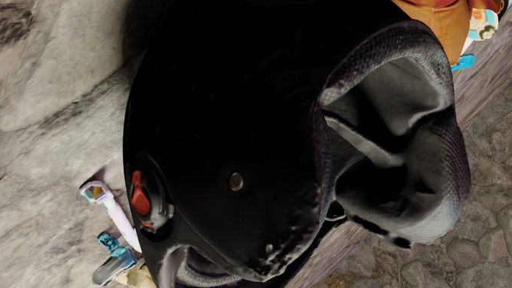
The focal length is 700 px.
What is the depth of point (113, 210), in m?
0.68
